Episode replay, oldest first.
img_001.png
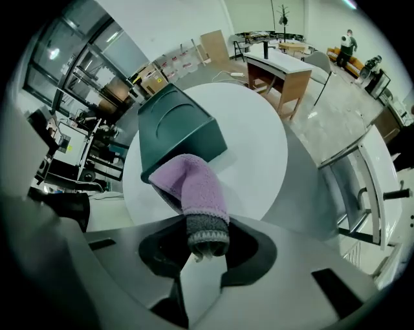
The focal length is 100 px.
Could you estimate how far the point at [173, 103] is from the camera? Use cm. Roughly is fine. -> Estimated at 18 cm.
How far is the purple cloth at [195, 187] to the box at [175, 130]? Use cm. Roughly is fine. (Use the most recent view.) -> I'd say 10 cm.
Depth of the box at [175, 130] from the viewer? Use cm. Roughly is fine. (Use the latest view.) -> I'd estimate 15 cm.
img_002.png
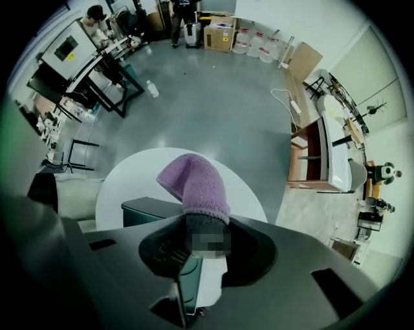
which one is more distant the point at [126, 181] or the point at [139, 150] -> The point at [139, 150] lies farther out.
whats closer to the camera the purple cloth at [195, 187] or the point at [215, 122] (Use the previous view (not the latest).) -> The purple cloth at [195, 187].
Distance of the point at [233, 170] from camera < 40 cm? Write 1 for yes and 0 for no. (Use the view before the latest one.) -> 1
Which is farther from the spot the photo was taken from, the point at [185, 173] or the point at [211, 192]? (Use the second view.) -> I think the point at [185, 173].
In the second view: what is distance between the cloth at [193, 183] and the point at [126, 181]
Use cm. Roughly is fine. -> Close to 22 cm.
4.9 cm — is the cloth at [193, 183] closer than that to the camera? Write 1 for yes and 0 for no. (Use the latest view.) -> 0
